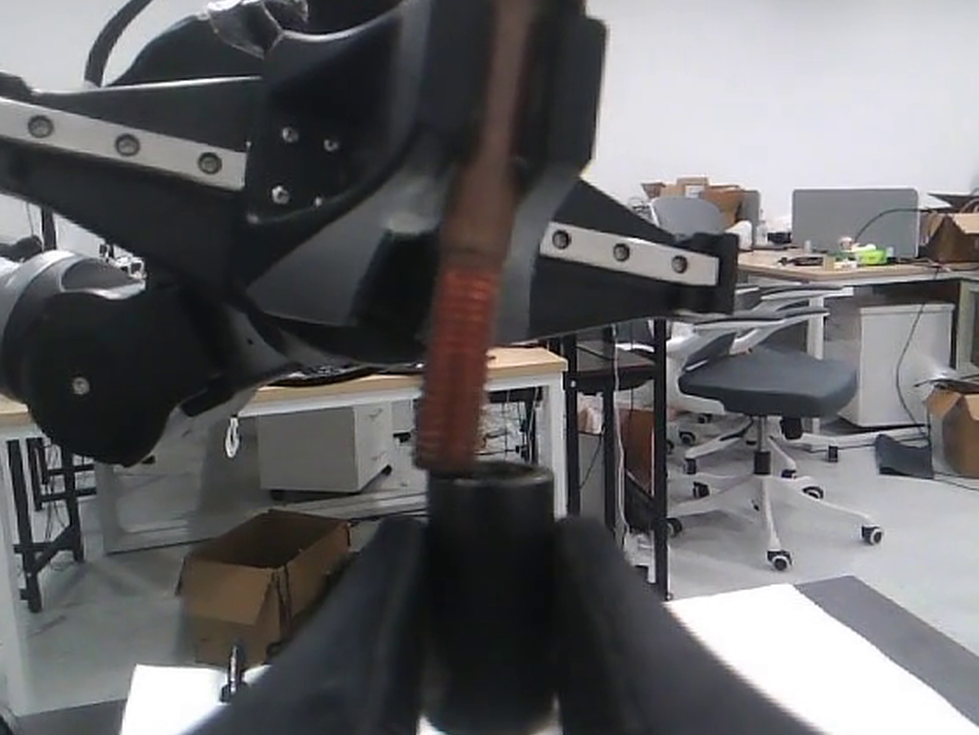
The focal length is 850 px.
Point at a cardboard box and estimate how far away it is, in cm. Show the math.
Pixel: (252, 580)
Edges: (196, 647), (304, 514)
Apparent span = √((304 - 196)² + (647 - 514)²) = 171 px
Physical span ≈ 42.1 cm
Depth = focal length · physical span / apparent span = 850 · 42.1 / 171 = 209.3 cm
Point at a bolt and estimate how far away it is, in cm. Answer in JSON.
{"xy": [39, 125], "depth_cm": 16.8}
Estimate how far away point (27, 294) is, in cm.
30.3
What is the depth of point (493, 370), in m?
1.864
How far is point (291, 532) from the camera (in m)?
2.301
